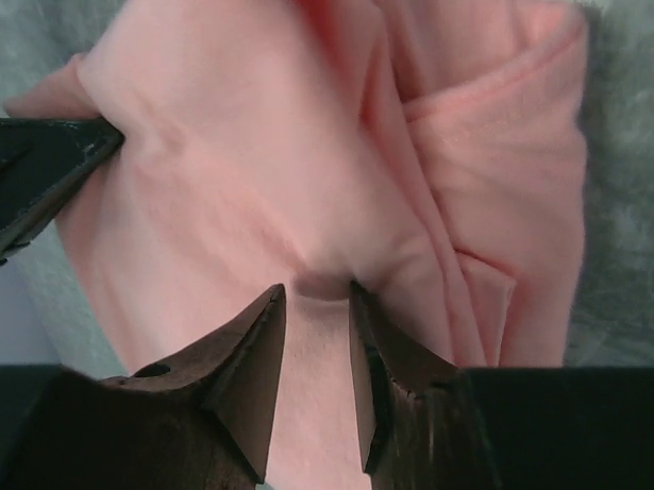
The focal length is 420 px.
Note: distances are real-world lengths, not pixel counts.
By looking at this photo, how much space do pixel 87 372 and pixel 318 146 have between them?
1.871ft

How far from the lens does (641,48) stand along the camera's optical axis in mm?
80

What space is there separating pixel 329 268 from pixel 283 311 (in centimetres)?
2.0

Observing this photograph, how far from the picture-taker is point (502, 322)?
11.4 centimetres

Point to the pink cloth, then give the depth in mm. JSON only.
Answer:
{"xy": [303, 149], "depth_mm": 120}

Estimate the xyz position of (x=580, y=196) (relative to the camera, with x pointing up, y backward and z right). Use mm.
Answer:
(11, -95, 59)

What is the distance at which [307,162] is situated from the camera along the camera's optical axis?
0.121m

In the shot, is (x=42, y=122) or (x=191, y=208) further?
(x=42, y=122)

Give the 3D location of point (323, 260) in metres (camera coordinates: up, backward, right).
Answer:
(-0.005, -0.134, -0.001)

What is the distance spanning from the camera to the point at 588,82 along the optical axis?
87 millimetres

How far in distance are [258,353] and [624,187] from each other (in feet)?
0.294

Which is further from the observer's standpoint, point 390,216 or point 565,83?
point 390,216

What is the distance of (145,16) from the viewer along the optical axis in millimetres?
139

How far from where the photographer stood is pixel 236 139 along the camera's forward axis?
138mm

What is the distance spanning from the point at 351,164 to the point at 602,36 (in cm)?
6.2

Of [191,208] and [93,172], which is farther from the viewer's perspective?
[93,172]

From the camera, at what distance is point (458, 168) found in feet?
0.358

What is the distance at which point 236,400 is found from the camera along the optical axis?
0.244ft
